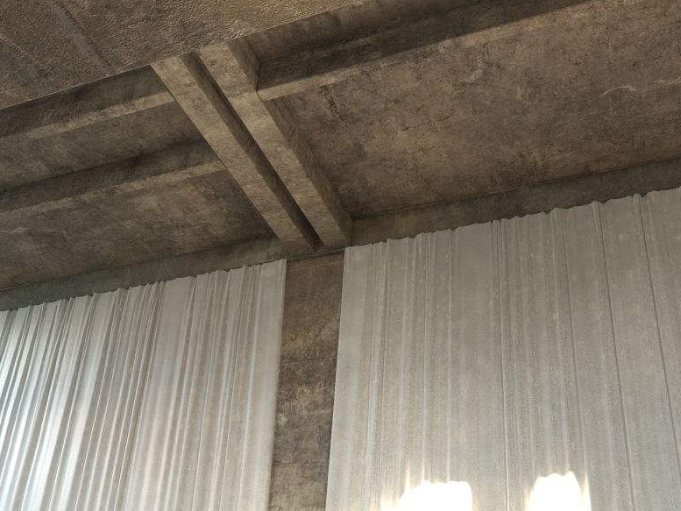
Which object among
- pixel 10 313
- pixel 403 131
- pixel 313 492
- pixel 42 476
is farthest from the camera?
pixel 10 313

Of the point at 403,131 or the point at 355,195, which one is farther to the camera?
the point at 355,195

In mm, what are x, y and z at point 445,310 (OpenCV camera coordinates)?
(1603, 843, 11736)

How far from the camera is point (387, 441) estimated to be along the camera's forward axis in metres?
10.8

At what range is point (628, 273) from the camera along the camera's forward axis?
1096 centimetres

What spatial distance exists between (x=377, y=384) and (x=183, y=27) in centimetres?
840

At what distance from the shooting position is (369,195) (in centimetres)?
1308

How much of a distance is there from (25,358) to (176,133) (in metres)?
5.67

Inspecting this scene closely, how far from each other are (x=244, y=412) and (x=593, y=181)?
655cm

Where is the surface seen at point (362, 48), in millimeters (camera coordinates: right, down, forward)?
(279, -2601, 10290)

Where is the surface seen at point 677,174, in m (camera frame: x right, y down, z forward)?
(5.02, -1.18, 11.78)

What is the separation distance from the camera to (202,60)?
10.2m

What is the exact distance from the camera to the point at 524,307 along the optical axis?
11237mm

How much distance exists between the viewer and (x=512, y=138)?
11.8 m

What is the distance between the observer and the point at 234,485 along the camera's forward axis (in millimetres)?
11386

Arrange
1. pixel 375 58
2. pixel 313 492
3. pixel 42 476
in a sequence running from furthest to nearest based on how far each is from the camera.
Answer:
1. pixel 42 476
2. pixel 313 492
3. pixel 375 58

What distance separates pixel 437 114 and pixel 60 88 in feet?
26.8

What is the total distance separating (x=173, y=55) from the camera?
3703 mm

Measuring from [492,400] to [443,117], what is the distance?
13.6 feet

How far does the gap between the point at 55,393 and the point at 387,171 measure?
23.5 ft

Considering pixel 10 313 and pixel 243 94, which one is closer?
pixel 243 94

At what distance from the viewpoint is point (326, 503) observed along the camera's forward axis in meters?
10.6

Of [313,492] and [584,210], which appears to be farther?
[584,210]
